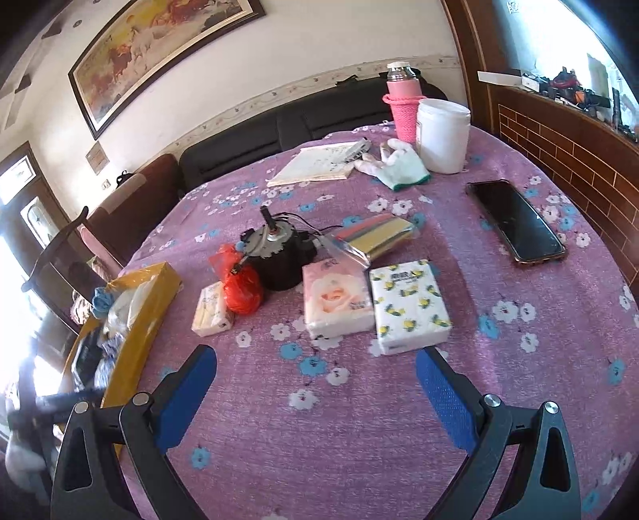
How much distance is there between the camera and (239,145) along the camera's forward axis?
1.383 metres

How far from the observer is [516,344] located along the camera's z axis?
0.138m

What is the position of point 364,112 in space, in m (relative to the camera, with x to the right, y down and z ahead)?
(0.286, -0.964, 1.189)

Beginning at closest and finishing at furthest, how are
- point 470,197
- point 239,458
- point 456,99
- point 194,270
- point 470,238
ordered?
point 239,458 → point 470,238 → point 470,197 → point 194,270 → point 456,99

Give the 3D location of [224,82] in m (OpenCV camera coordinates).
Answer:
(-0.644, -1.364, 1.234)

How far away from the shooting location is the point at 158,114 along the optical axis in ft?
4.423

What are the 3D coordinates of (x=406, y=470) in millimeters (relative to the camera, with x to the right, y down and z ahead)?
(59, 125, 113)

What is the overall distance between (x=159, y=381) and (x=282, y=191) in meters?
0.380

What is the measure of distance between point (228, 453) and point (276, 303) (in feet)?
0.512

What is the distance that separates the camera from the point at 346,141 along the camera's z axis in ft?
1.716

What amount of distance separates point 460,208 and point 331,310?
8.38 inches

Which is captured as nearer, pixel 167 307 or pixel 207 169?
pixel 167 307

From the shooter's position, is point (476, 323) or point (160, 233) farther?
point (160, 233)

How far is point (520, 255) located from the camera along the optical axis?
18.0 cm

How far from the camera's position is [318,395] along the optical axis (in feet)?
0.564

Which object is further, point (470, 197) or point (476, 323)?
point (470, 197)

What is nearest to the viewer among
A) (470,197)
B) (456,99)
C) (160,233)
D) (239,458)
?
(239,458)

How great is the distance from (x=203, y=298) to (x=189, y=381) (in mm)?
217

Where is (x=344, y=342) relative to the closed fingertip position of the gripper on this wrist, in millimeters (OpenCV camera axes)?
(23, 19, 69)

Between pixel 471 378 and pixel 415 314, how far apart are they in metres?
0.066

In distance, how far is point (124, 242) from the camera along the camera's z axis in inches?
44.77

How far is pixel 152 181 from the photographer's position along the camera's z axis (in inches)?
54.30

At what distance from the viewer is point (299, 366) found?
0.641 ft

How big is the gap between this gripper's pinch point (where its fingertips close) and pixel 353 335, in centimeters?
7.8

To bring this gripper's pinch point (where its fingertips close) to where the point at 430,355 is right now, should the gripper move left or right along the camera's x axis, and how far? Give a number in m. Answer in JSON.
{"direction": "right", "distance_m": 0.049}

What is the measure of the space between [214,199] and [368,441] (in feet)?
2.049

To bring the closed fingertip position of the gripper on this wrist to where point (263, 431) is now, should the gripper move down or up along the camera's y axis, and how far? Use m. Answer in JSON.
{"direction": "down", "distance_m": 0.085}
